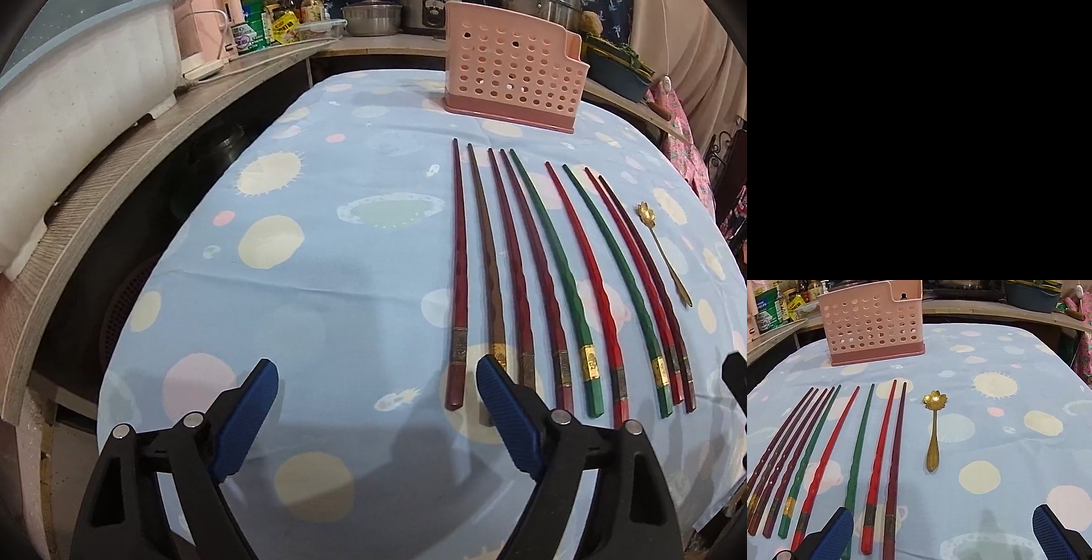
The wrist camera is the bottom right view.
Judging from the image, how far is the gold spoon at [934, 432] from the surface at [1059, 431] in cm? No need to be exact. Answer in a sentence. Answer: In the real scene, the gold spoon at [934, 432] and the surface at [1059, 431] are separated by 14 centimeters, point to point.
Judging from the image, how far is the surface at [801, 468] from the surface at [1018, 494] in cm? No need to be exact. Answer in a sentence. Answer: In the real scene, the surface at [801, 468] and the surface at [1018, 494] are separated by 21 centimeters, point to point.
Judging from the image, how far is the surface at [927, 340] from the surface at [964, 322] in cm? No need to be exact. Answer in a sentence. Answer: In the real scene, the surface at [927, 340] and the surface at [964, 322] are separated by 27 centimeters, point to point.
